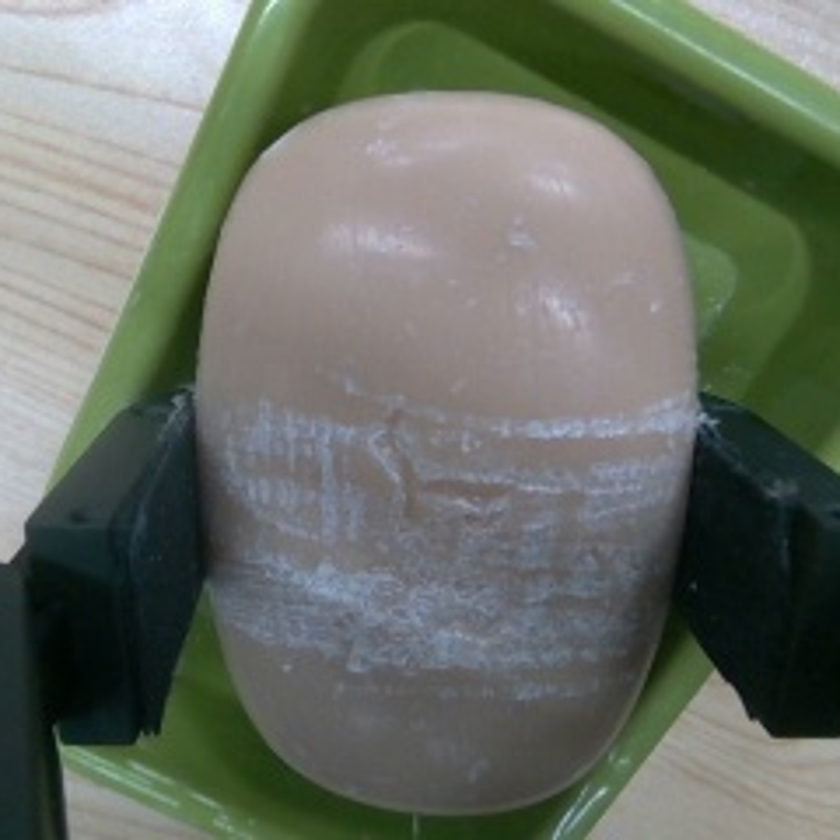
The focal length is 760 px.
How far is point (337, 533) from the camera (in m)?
0.08
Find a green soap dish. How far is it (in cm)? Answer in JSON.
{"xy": [820, 208], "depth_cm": 9.6}
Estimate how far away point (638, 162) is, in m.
0.08
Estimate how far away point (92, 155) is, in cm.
12.2
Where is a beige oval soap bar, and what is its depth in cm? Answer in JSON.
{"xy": [449, 404], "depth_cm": 7.5}
